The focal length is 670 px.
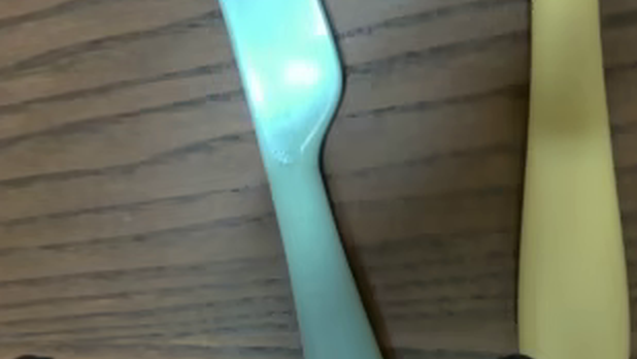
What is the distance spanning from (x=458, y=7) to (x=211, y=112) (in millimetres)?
60

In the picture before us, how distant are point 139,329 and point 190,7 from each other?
0.083 metres

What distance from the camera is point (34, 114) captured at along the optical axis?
163 millimetres

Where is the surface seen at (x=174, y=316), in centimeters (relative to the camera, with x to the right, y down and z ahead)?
(-3.7, 3.5, 17.0)

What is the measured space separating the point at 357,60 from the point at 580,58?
1.79 inches

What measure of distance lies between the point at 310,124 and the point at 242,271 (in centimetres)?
4.1

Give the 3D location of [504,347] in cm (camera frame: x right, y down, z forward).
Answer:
(4.2, 3.8, 15.9)

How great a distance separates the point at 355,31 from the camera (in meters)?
0.148

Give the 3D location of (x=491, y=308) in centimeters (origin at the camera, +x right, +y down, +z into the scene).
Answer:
(3.9, 2.9, 15.8)

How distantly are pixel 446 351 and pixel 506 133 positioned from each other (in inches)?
2.09

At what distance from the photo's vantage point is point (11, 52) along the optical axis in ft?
0.526

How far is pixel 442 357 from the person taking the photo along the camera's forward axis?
0.162 m

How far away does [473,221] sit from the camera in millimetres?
154

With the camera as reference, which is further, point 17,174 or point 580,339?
point 17,174

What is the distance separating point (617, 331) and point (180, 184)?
10.2 cm

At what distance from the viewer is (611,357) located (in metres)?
0.148

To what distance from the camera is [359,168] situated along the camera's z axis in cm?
15.4

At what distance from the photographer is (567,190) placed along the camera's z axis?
14.3 cm

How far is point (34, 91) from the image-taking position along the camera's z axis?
0.531 ft
